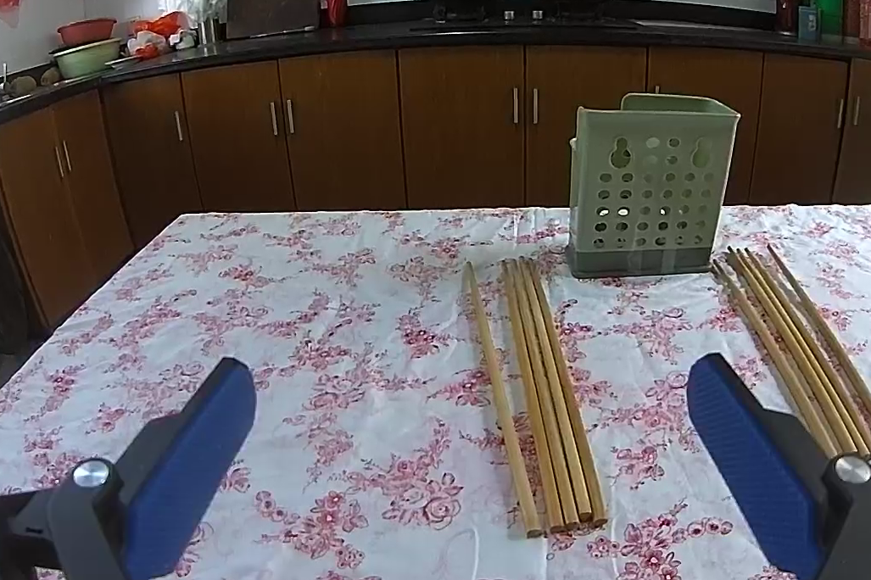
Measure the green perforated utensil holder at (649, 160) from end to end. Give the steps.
Actual span: about 15.7 cm
Edge pixels: (650, 274), (657, 95)
Span in pixels = sqrt((657 - 650)^2 + (274 - 95)^2) = 179 px
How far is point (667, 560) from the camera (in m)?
0.19
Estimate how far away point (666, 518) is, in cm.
21.5
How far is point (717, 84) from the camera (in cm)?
152.6
